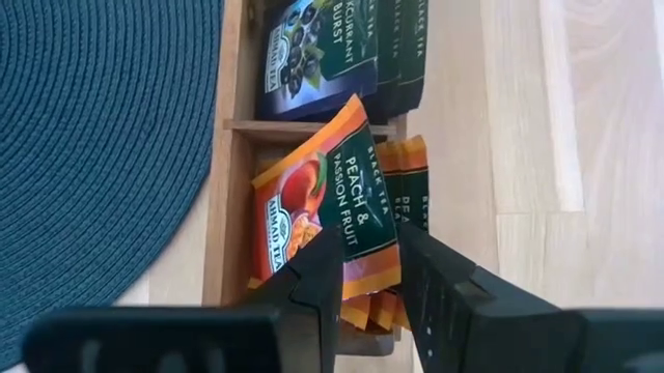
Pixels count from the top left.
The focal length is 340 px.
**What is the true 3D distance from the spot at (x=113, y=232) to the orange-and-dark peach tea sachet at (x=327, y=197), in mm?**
127mm

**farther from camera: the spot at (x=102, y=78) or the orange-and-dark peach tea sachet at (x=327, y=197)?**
the spot at (x=102, y=78)

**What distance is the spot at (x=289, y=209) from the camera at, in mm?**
126mm

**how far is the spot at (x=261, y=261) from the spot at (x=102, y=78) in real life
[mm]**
146mm

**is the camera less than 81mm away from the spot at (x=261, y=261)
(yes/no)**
no

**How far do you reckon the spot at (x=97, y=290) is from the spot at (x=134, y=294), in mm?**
19mm

